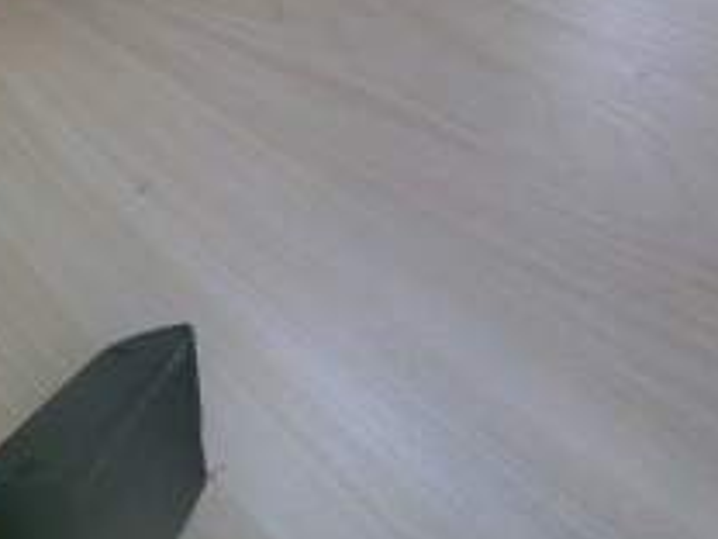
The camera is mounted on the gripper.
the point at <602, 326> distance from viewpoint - 174 mm
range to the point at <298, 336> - 194 mm
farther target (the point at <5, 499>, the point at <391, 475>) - The point at <391, 475>
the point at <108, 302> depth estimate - 219 mm
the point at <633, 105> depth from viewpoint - 222 mm
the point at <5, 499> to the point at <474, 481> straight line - 110 mm
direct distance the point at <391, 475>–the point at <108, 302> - 103 mm
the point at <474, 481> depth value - 156 mm
